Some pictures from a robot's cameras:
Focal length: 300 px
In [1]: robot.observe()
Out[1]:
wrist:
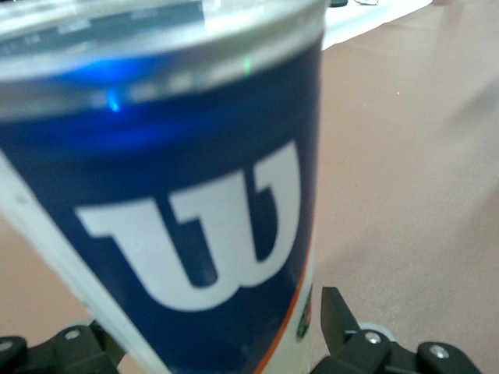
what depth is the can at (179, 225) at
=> 113 mm
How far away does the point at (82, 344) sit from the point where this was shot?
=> 100 mm
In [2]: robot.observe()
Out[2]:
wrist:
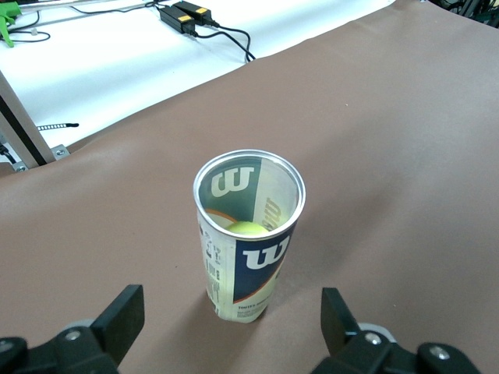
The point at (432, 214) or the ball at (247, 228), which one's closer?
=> The ball at (247, 228)
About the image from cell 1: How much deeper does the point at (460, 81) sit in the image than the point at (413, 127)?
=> 85 mm
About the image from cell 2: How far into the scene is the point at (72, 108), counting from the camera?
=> 572 mm
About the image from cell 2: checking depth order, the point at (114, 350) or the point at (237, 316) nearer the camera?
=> The point at (114, 350)
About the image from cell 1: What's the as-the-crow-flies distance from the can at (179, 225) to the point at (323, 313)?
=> 85 mm
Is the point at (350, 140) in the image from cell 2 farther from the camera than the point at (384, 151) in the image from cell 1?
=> Yes
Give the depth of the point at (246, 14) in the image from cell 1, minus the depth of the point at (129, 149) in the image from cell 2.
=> -194 mm
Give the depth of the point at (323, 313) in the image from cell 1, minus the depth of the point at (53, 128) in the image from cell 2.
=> -380 mm
